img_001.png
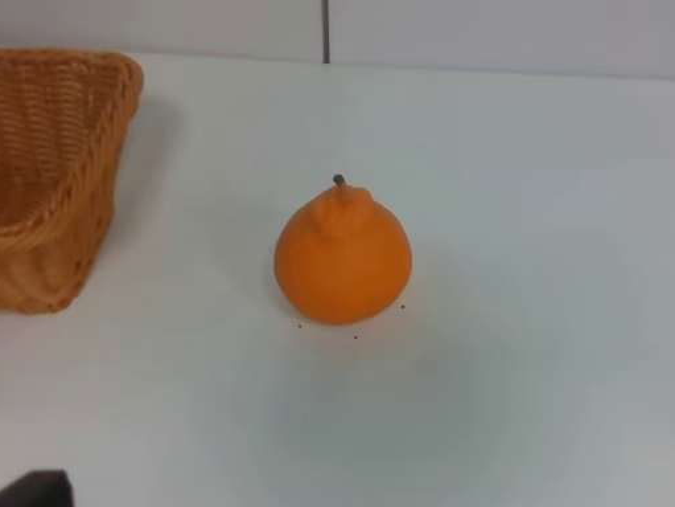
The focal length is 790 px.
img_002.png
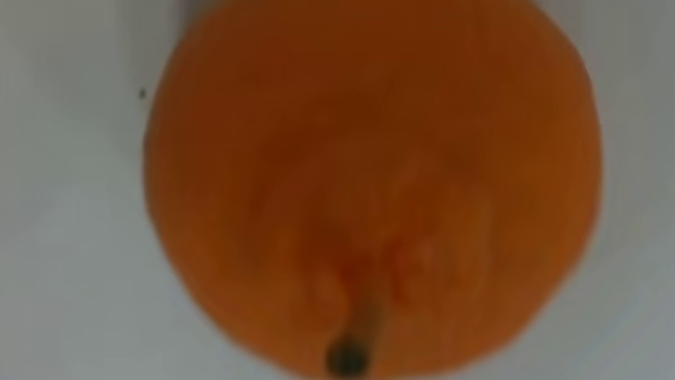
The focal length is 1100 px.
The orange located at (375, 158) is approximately 8 centimetres in width.
